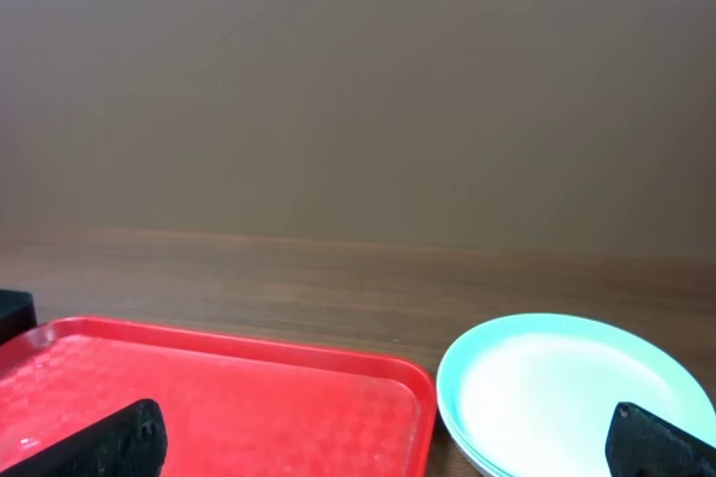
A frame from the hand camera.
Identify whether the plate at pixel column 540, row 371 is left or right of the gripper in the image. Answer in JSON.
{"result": "right"}
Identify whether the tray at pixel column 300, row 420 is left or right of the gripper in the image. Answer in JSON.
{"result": "left"}
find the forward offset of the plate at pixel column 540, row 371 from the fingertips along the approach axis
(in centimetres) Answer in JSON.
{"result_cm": 23.3}
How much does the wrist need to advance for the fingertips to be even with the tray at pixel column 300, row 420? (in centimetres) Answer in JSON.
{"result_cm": 18.9}
